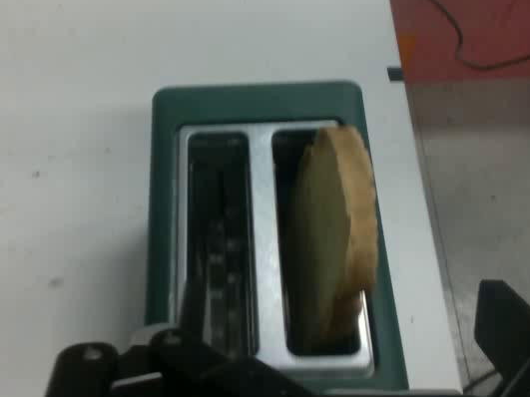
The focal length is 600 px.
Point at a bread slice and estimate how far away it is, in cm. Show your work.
Location: (335, 231)
Edges: (329, 127), (329, 347)
Apparent span = 347 - 127 = 220 px
Physical span ≈ 10.8 cm
Depth = focal length * physical span / apparent span = 600 * 10.8 / 220 = 29.5 cm
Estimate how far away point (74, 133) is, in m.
0.531
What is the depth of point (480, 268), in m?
1.030
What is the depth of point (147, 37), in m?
0.580
